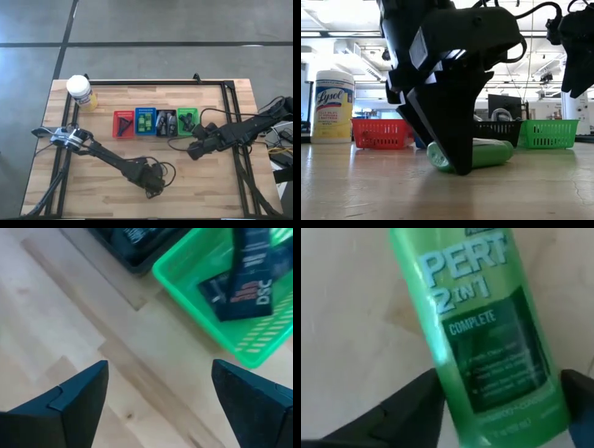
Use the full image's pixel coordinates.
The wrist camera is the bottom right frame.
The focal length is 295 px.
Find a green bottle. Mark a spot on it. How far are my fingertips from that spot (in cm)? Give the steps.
Where the fingertips would meet: pixel (503, 380), depth ≈ 11.0 cm
Green bottle: pixel (487, 335), depth ≈ 7.6 cm
Ahead = object depth − fingertip depth = 7.6 − 11.0 = -3.4 cm
Right of the fingertips ≈ -0.7 cm
Down from the fingertips ≈ -1.7 cm
Straight-line distance = √(ahead² + right² + down²) = √((-3.4)² + (-0.7)² + (-1.7)²) = 3.9 cm
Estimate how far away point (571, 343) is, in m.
0.102
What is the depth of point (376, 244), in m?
0.101
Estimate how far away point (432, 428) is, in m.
0.088
